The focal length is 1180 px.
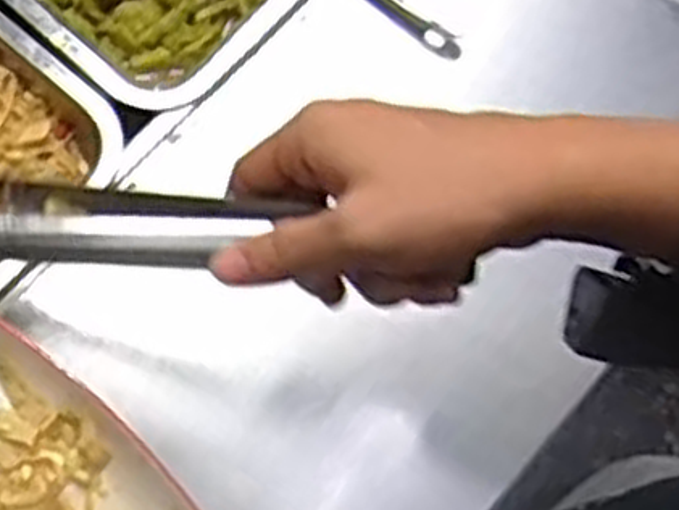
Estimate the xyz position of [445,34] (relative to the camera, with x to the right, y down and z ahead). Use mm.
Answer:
(59, -128, 689)

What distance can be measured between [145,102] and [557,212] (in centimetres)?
29.3

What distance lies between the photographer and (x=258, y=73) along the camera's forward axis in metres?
0.69

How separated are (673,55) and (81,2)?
34.3cm

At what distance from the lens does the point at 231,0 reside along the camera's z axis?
27.25 inches

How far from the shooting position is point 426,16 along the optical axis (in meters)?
0.68

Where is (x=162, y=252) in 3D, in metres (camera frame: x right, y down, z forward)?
(-0.069, -0.001, 0.449)

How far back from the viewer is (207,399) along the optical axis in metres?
0.73

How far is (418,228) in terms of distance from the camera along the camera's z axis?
41.3 centimetres

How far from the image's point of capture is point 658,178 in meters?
0.41

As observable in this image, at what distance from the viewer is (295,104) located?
2.287 feet

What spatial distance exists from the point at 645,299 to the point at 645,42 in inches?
11.40

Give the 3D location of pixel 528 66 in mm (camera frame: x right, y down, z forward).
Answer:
(106, -110, 698)

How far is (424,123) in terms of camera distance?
1.428 feet

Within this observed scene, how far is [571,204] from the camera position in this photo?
41.8 centimetres
